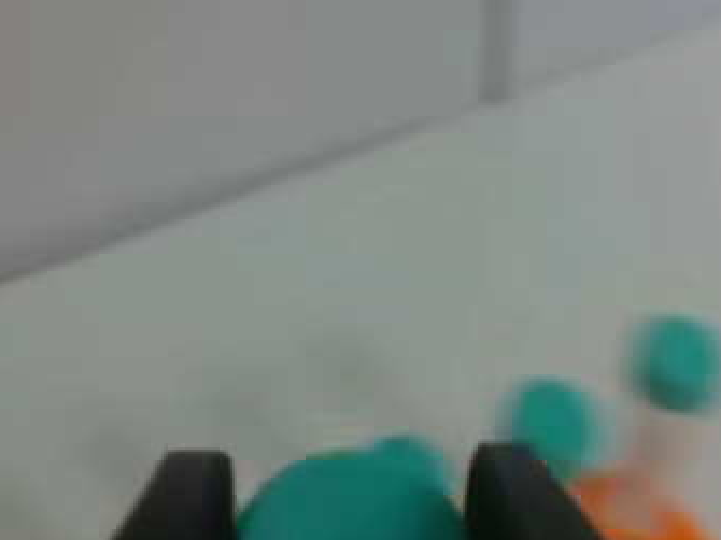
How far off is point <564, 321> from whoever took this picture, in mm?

~446 millimetres.

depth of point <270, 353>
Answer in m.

~0.430 metres.

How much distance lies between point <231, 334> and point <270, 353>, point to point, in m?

~0.015 metres.

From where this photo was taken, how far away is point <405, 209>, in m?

~0.480 metres.

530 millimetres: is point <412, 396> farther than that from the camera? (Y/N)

N.

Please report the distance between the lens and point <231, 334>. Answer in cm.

~43.5 centimetres.

